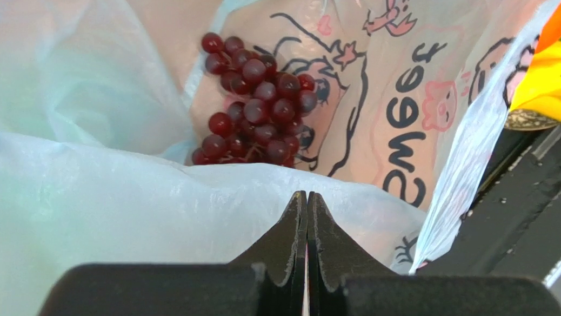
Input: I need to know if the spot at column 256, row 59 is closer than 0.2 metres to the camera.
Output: No.
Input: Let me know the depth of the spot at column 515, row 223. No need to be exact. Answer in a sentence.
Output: The camera is 0.37 metres from the spot at column 515, row 223.
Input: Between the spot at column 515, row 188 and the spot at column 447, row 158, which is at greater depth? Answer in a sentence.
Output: The spot at column 515, row 188 is further away.
